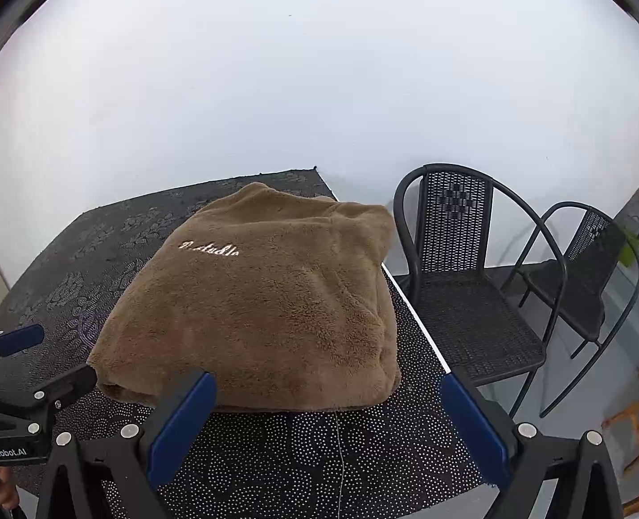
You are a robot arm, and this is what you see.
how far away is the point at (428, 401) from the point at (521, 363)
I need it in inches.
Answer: Looks like 22.8 inches.
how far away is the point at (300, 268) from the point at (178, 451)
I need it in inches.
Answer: Looks like 6.2 inches.
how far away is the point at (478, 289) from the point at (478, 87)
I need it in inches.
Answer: Looks like 28.7 inches.
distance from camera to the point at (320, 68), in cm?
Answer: It's about 64.7 centimetres away.
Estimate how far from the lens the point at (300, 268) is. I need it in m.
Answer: It's about 0.208 metres away.
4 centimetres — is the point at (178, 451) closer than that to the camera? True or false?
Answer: False.
